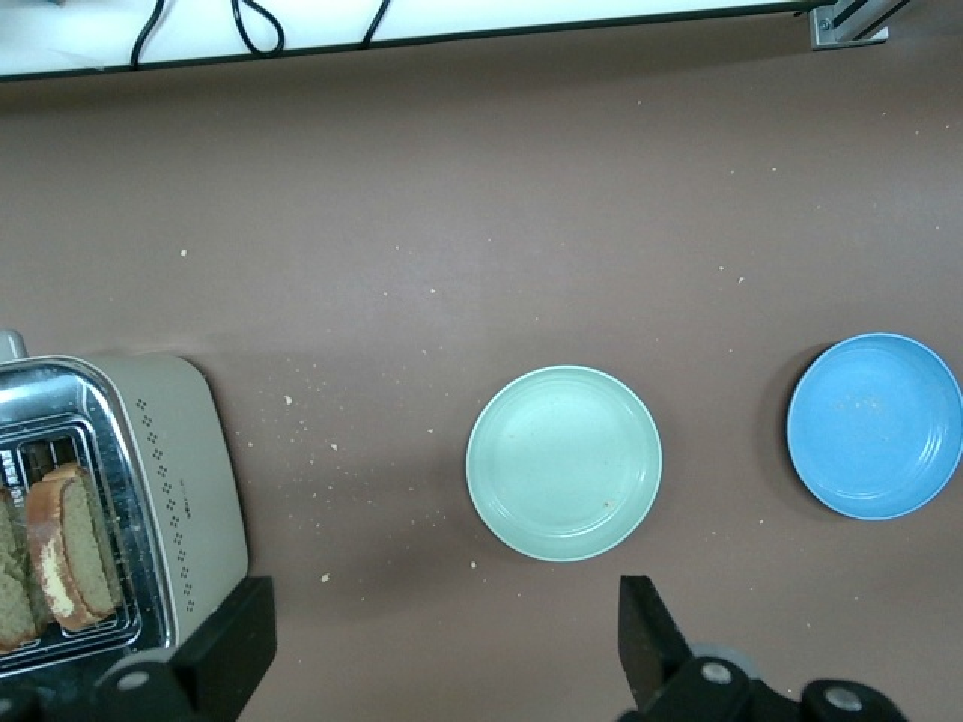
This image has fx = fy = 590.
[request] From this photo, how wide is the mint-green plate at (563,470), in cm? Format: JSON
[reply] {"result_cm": 19.8}
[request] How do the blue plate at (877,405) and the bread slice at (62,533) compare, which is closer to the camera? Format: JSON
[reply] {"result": "bread slice"}
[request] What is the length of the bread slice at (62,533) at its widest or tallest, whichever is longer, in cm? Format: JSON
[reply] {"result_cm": 10.1}
